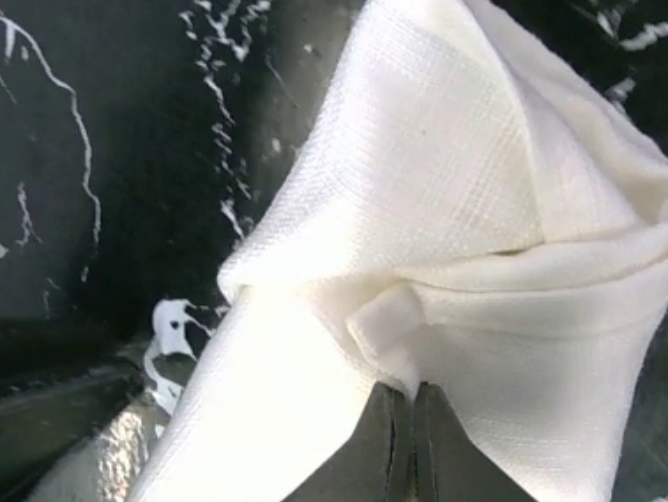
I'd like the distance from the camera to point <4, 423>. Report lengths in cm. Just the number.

15.7

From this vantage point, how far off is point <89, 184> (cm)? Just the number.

18.4

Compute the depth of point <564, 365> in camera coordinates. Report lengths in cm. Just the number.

13.2

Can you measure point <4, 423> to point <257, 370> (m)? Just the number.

0.057

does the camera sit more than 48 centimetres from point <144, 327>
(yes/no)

no

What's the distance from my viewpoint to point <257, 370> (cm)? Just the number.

15.0

